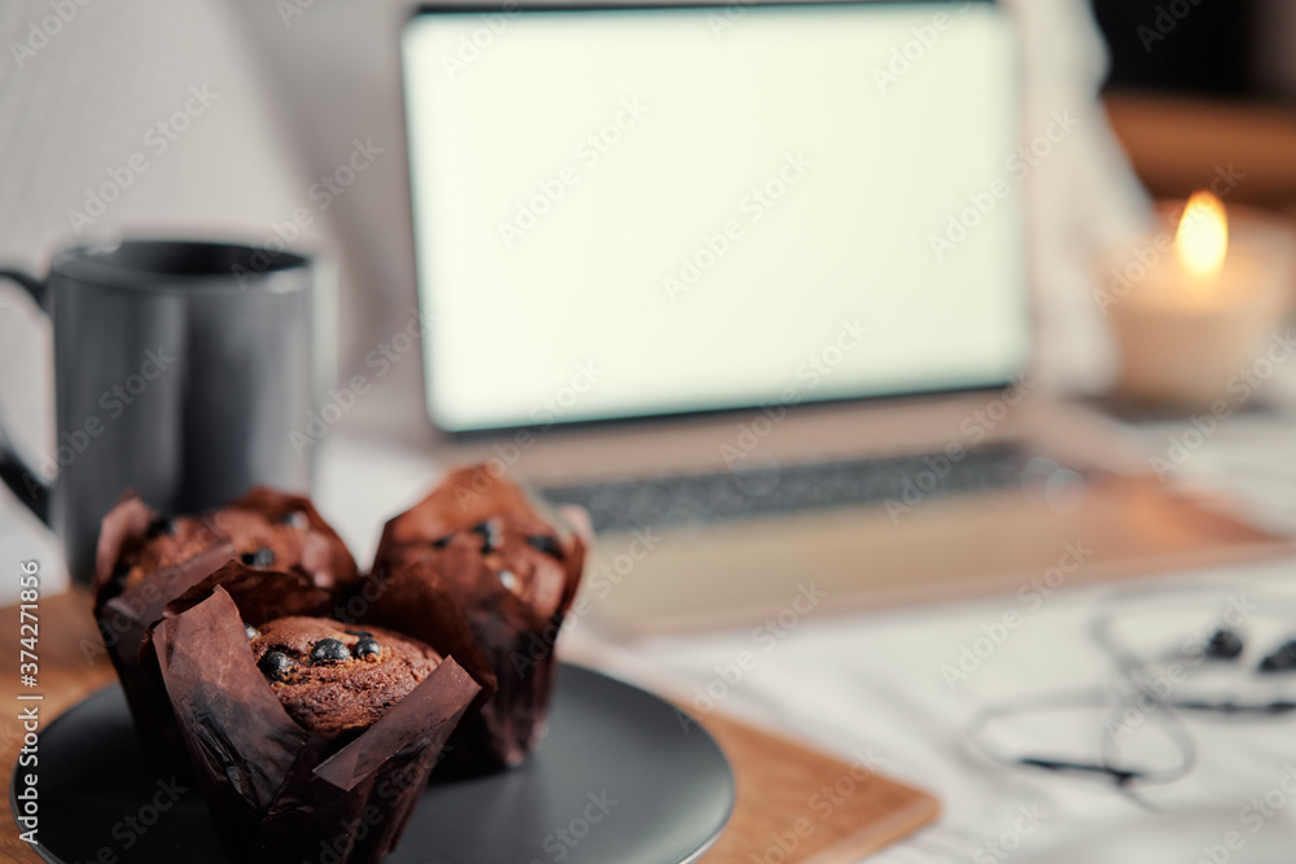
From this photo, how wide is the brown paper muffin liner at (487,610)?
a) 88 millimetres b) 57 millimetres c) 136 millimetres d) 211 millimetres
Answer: b
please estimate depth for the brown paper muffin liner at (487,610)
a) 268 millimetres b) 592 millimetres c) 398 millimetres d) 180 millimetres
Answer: b
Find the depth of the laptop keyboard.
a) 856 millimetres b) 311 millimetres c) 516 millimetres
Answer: a
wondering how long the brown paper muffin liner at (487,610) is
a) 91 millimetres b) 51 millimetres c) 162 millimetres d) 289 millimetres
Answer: a
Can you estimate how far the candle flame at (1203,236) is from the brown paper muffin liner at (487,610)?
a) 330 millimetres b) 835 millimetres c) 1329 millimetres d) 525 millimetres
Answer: d
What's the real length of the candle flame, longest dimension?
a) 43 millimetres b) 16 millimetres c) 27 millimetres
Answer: a
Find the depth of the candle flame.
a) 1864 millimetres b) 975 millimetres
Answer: b
